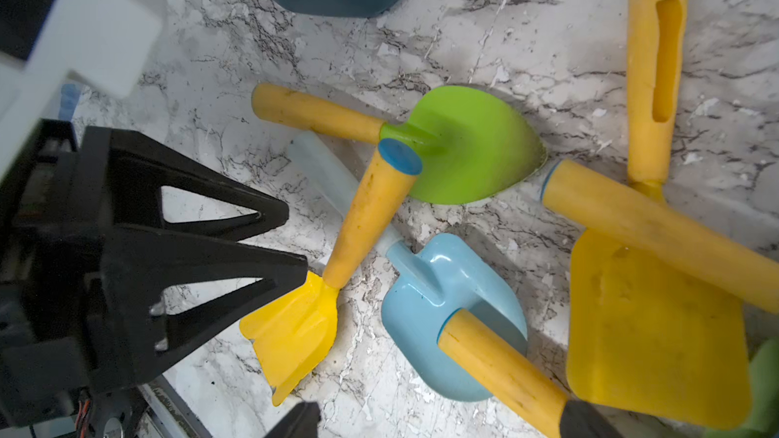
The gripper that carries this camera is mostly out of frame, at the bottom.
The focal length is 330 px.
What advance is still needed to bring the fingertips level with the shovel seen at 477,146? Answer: 14.6 centimetres.
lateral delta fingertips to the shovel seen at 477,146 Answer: Right: 2.7 centimetres.
